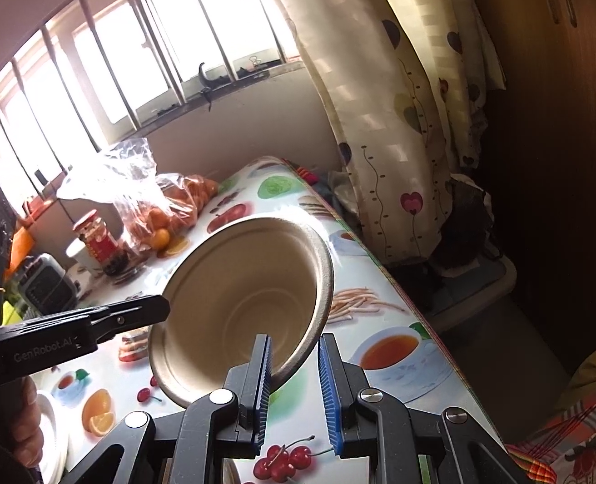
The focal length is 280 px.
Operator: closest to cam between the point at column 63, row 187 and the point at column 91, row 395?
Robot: The point at column 91, row 395 is the nearer one.
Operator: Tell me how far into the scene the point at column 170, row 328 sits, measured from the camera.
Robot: About 172 millimetres from the camera.
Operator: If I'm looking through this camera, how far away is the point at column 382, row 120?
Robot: 421 millimetres.
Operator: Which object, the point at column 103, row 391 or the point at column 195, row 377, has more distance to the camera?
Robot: I'd go with the point at column 103, row 391.
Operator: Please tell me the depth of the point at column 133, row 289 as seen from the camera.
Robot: About 414 millimetres from the camera.
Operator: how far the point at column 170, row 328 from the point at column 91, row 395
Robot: ~246 millimetres
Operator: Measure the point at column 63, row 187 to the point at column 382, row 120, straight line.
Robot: Roughly 654 millimetres.
